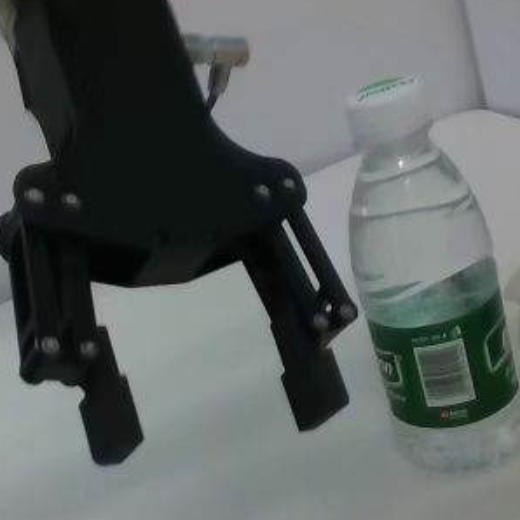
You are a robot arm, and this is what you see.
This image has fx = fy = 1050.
Prompt: Grasp planning: width of the bottle?
A. 0.058 meters
B. 0.032 meters
Response: A

Prompt: how long is the bottle actually, not in the image
A. 0.363 meters
B. 0.736 meters
C. 0.179 meters
Response: C

Prompt: distance from camera to the bottle?
A. 0.259 meters
B. 0.445 meters
Response: B

